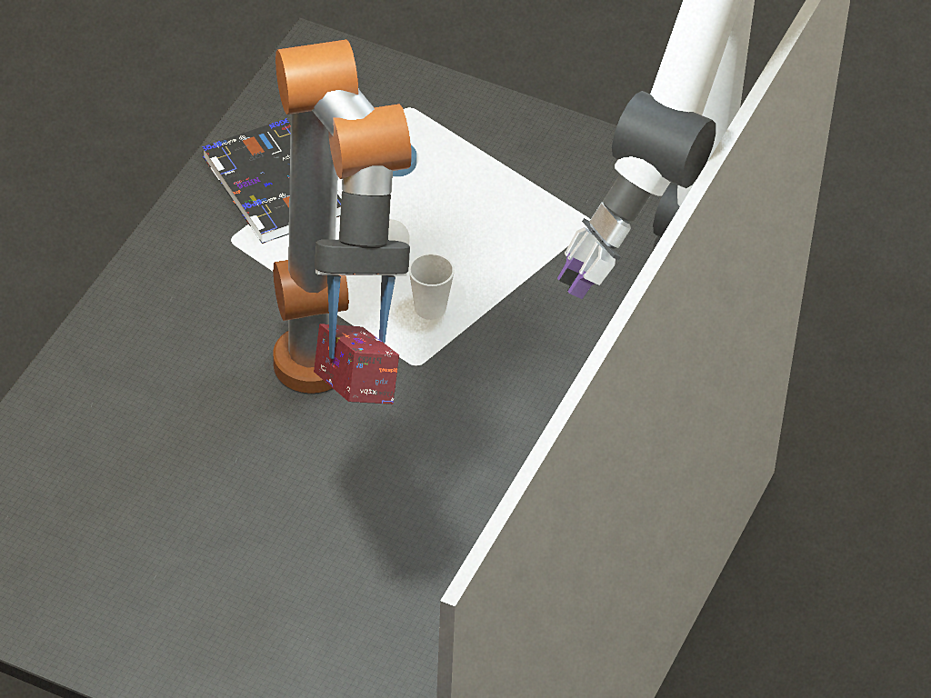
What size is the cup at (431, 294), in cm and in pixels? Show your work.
True size ≈ 10.3 cm
Opposite edges: (431, 254), (431, 319)
Size in the image = 319 - 254 = 65 px
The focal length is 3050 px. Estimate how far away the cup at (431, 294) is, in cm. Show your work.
Depth = focal length × true size / size in the image = 3050 × 10.3 / 65 = 483.3 cm
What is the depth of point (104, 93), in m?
6.23
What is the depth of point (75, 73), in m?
6.27
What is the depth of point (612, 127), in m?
5.14
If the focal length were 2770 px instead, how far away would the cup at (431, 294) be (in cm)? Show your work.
Depth = focal length × true size / size in the image = 2770 × 10.3 / 65 = 438.9 cm
